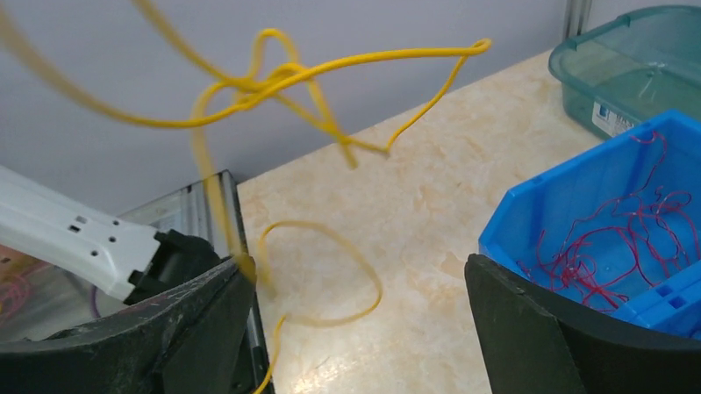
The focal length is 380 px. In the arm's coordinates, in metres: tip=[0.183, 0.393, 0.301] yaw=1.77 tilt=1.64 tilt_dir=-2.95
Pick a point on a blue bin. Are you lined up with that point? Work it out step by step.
Blue bin: pixel (675, 296)
Going straight down, the gripper lands: below the image
Gap right in the image ≈ 0.197 m
Gap up in the image ≈ 0.057 m
Image right, in the arm's axes = (cos(yaw), sin(yaw)) = (cos(1.77), sin(1.77)) = (-0.198, 0.980)
Image up, in the arm's axes = (-sin(yaw), cos(yaw)) = (-0.980, -0.198)
Move = gap right × image right + gap up × image up = 0.197 × (-0.198, 0.980) + 0.057 × (-0.980, -0.198) = (-0.095, 0.182) m
Goal = tip + move = (0.183, 0.393) + (-0.095, 0.182) = (0.088, 0.575) m
Length of the move = √((-0.095)² + 0.182²) = 0.205 m
Lined up (within 0.02 m)? 0.205 ≥ 0.02, so no
